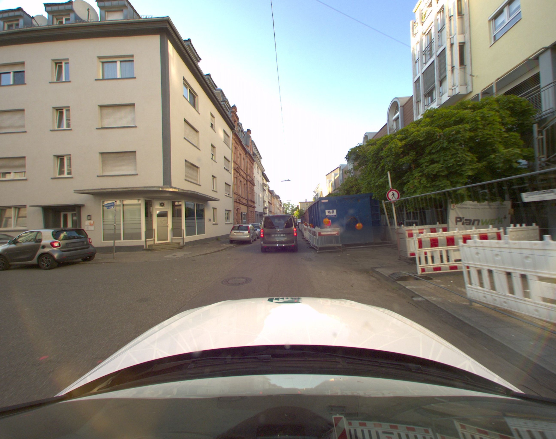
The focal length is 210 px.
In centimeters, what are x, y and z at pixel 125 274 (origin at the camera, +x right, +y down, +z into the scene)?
(-483, 171, 642)

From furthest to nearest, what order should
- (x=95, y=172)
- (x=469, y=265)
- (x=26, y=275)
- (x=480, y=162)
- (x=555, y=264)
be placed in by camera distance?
1. (x=95, y=172)
2. (x=26, y=275)
3. (x=480, y=162)
4. (x=469, y=265)
5. (x=555, y=264)

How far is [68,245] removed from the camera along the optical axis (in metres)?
8.33

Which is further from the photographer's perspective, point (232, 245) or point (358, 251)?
point (232, 245)

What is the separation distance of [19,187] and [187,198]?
9.13m

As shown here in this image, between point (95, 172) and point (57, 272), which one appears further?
point (95, 172)

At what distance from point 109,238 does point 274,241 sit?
31.5ft

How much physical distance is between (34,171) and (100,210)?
4508 millimetres

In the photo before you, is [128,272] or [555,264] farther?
[128,272]

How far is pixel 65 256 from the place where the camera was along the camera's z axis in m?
8.04

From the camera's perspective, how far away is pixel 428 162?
6.85 m

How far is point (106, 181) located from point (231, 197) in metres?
12.0

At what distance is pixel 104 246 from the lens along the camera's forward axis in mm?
11759

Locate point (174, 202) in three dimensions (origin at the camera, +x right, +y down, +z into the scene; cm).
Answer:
(-801, -120, 1557)

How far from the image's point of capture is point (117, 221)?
38.9 ft

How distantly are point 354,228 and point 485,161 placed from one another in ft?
15.1

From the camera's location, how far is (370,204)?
29.5 ft

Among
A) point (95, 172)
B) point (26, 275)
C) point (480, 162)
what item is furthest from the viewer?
point (95, 172)

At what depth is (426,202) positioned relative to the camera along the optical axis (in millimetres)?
7633

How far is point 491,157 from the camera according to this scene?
5.48 m

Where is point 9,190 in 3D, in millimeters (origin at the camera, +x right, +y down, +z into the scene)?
(-15738, -1591, 12034)

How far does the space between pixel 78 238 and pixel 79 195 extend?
15.8ft

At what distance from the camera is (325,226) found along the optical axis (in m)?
8.95
